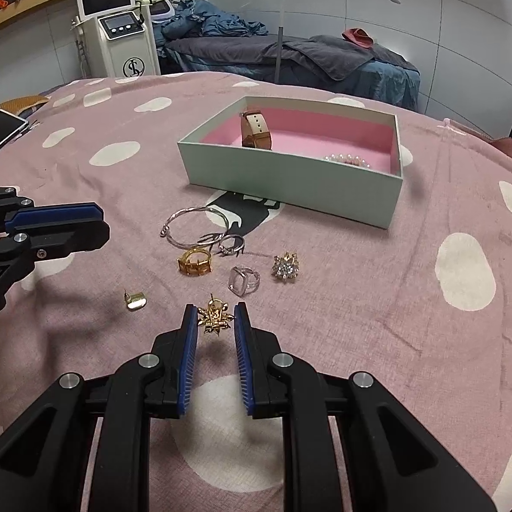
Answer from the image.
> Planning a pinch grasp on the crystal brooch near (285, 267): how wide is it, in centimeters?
1.7 cm.
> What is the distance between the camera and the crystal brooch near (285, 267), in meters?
0.163 m.
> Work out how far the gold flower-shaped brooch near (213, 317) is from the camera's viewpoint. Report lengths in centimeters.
12.8 cm.
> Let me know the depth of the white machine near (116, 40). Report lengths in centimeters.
103.7 cm.
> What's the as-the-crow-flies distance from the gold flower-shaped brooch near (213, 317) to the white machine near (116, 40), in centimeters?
155.7 cm.
